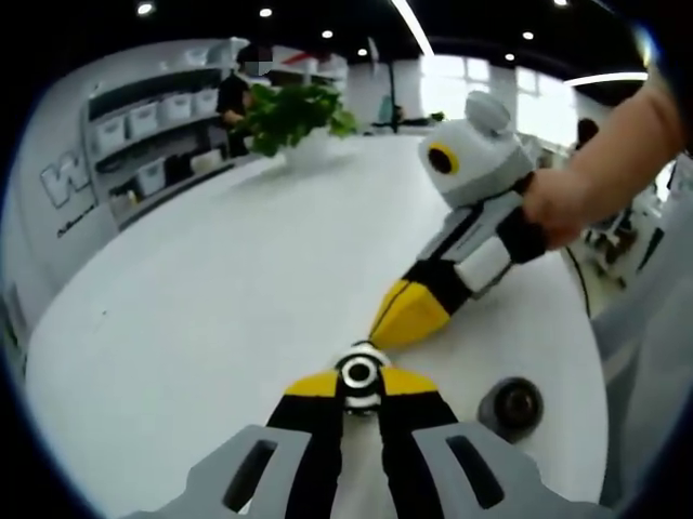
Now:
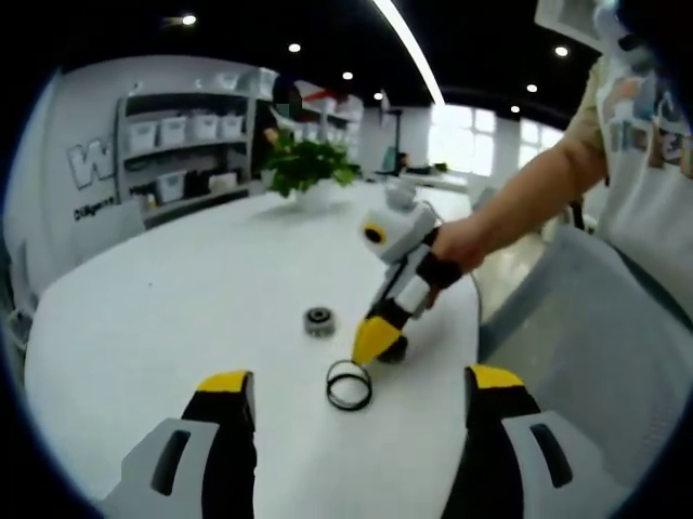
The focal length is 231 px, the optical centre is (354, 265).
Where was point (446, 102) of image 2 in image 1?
[436, 52]
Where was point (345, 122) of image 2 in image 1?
[331, 81]
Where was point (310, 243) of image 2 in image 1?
[311, 210]
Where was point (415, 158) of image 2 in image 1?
[409, 110]
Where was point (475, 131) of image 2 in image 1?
[469, 80]
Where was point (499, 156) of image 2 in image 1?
hidden
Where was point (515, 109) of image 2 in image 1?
[510, 57]
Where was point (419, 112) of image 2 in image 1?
[408, 65]
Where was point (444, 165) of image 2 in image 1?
[441, 115]
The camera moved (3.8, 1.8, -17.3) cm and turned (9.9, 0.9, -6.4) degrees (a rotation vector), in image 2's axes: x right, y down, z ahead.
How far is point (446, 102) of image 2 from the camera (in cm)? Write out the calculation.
In image 1: (436, 52)
Lens distortion: too large to triangulate
Estimated depth ≈ 384.3 cm
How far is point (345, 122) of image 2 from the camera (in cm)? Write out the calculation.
In image 1: (331, 81)
Lens distortion: too large to triangulate
Estimated depth ≈ 362.6 cm
